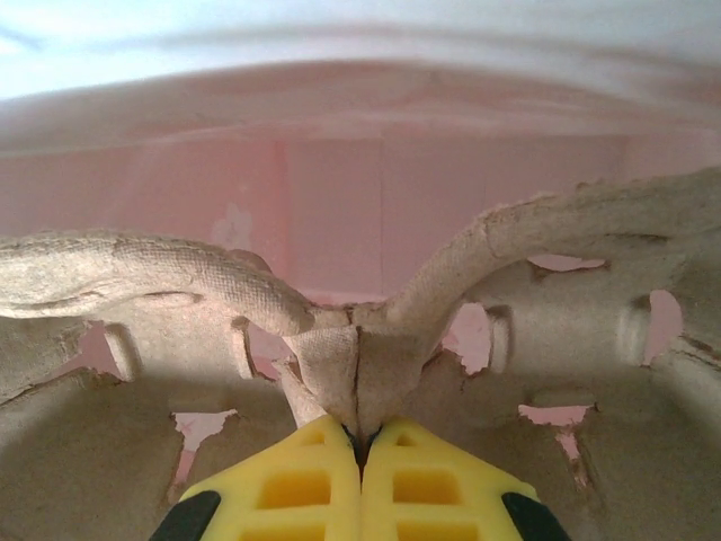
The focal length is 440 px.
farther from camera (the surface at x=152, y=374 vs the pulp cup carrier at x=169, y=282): surface at x=152, y=374
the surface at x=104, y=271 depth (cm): 7.2
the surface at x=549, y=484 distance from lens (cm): 10.6
